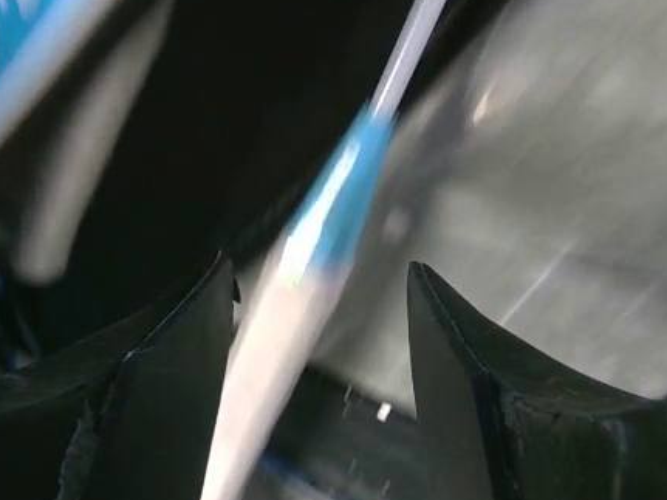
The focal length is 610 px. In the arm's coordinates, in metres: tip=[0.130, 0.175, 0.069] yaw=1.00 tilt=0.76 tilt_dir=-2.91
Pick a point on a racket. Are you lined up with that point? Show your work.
Racket: at (331, 202)
Spot straight below the gripper: (433, 198)
Error right in the image ≈ -0.011 m
Error up in the image ≈ 0.010 m
Image right, in the arm's axes = (cos(yaw), sin(yaw)) = (cos(1.00), sin(1.00)) = (0.540, 0.841)
Image up, in the arm's axes = (-sin(yaw), cos(yaw)) = (-0.841, 0.540)
Move = error right · image right + error up · image up = -0.011 · (0.540, 0.841) + 0.010 · (-0.841, 0.540) = (-0.014, -0.004) m
Goal = tip + move = (0.130, 0.175) + (-0.014, -0.004) = (0.116, 0.171) m
Length of the move = √((-0.014)² + (-0.004)²) = 0.015 m
Lined up (within 0.02 m)? 0.015 < 0.02, so yes
